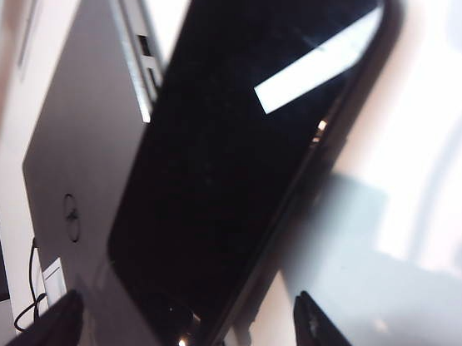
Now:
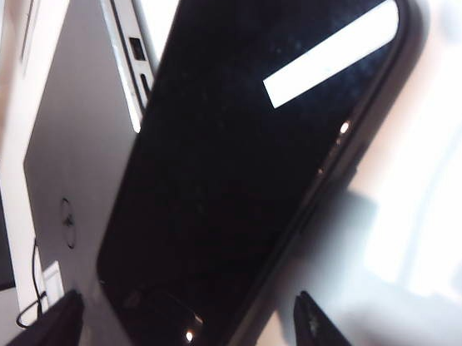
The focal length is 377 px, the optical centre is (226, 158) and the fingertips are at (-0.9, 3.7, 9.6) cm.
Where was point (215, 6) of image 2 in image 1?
[223, 1]
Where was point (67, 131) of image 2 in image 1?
[72, 128]
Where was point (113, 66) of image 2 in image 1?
[122, 62]
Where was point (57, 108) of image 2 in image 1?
[61, 107]
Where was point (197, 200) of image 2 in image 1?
[206, 174]
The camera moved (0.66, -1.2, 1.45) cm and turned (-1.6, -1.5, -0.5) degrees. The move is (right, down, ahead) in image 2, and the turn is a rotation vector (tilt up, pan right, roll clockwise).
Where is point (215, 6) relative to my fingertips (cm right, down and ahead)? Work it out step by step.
Same point in image 1: (223, 1)
Lens distortion: small
Without the rotation = (223, 1) rotated by (1.6, 1.5, 0.5) degrees = (234, -12)
Parallax in x = 234 − 215 = 19 px
Pixels from centre = 234 − 226 = 8 px
Depth = (focal length × move right − pixels from centre × move ahead) ÷ parallax = (377 × 0.66 − 8 × 1.45) ÷ 19 = (248.82 − 11.6) ÷ 19 = 237.22 ÷ 19 = 12.5 cm
Right of the camera = (x − centre x) × depth ÷ focal length = (215 − 226) × 12.5 ÷ 377 = -0.4 cm
Down from the camera = (y − centre y) × depth ÷ focal length = (6 − 158) × 12.5 ÷ 377 = -5.0 cm
Offset = (right, down, depth) − fingertips = (-0.4, -5.0, 12.5) − (-0.9, 3.7, 9.6) = (0.5, -8.7, 2.9) cm
Between the fingers? no
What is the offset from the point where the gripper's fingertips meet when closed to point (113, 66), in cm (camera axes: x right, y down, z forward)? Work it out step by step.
Same point in image 1: (122, 62)
Lens distortion: small
Without the rotation = (122, 62) rotated by (1.6, 1.5, 0.5) degrees = (133, 51)
Parallax in x = 133 − 113 = 20 px
Pixels from centre = 133 − 226 = -93 px
Depth = (focal length × move right − pixels from centre × move ahead) ÷ parallax = (377 × 0.66 − (-93) × 1.45) ÷ 20 = (248.82 − (-134.85)) ÷ 20 = 383.67 ÷ 20 = 19.2 cm
Right of the camera = (x − centre x) × depth ÷ focal length = (113 − 226) × 19.2 ÷ 377 = -5.8 cm
Down from the camera = (y − centre y) × depth ÷ focal length = (66 − 158) × 19.2 ÷ 377 = -4.7 cm
Offset = (right, down, depth) − fingertips = (-5.8, -4.7, 19.2) − (-0.9, 3.7, 9.6) = (-4.9, -8.4, 9.6) cm
Between the fingers? no
